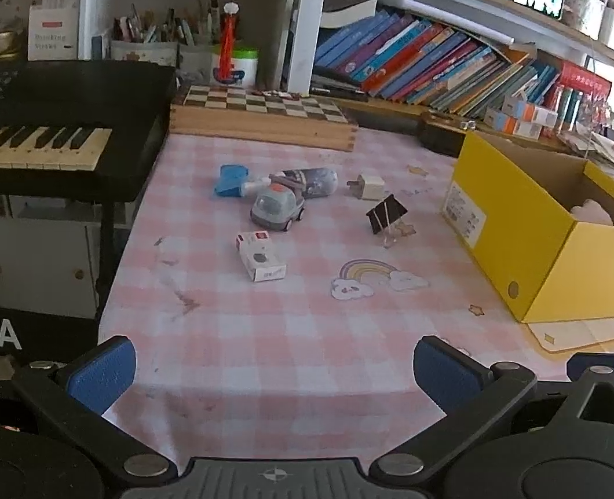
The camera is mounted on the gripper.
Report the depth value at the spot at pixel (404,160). About 26.8 inches.
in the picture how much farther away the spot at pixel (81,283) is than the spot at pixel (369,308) About 24.1 inches.
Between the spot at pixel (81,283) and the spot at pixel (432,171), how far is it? About 33.4 inches.
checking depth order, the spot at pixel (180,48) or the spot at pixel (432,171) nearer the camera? The spot at pixel (432,171).
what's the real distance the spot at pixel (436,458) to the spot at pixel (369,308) About 11.8 inches.
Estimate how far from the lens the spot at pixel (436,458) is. About 2.5 inches.
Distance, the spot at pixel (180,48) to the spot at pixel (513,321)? About 31.2 inches.
